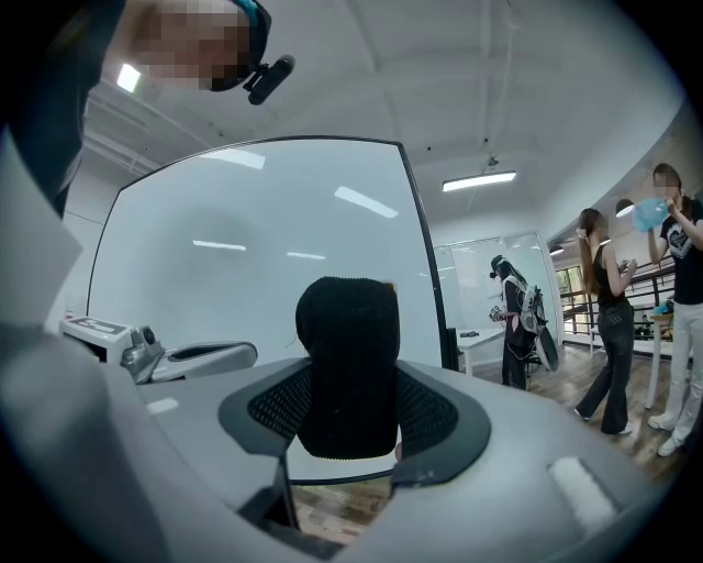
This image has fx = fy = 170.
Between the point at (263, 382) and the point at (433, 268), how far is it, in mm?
Around 383 mm
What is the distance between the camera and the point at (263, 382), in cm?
Around 5.5 cm
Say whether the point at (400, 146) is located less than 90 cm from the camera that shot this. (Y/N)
Y
